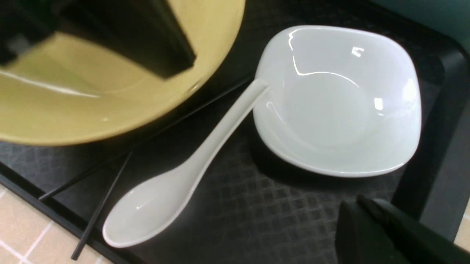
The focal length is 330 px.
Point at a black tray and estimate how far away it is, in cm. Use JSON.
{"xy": [258, 217], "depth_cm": 25.2}
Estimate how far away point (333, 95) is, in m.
0.286
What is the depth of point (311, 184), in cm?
26.3
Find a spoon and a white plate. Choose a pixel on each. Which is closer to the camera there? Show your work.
Spoon: at (147, 209), depth ≈ 23.9 cm
White plate: at (338, 124), depth ≈ 27.7 cm
Comparison: 23.9 < 27.7
Closer to the camera: spoon
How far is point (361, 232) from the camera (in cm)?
9.1
